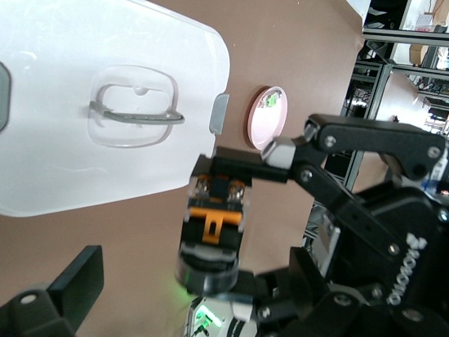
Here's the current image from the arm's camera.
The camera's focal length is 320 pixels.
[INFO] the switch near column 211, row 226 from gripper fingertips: 2.5 centimetres
